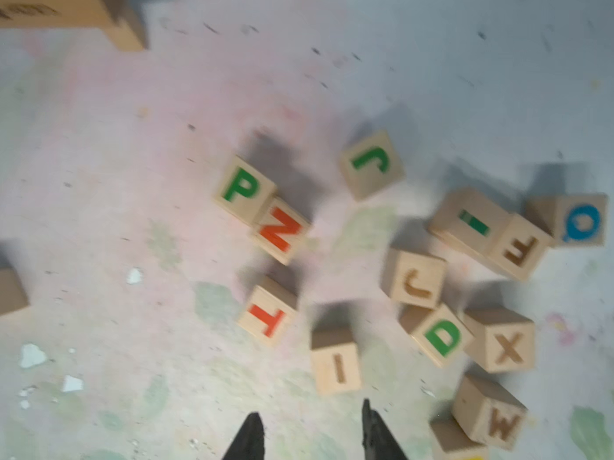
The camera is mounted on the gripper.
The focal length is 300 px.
Suppose a haze effect is added that grows stronger toward the bottom of the picture; which of the green letter seen at (x=236, y=187) or the wooden block seen at (x=490, y=414) looks hazier? Answer: the wooden block
Which side of the frame, left or right, would you cut away to lose the wooden block seen at (x=490, y=414) while keeping the green letter seen at (x=236, y=187)? Answer: right
Would pushing the green letter seen at (x=236, y=187) away from the wooden block seen at (x=490, y=414) send it rightward in this image? Answer: no
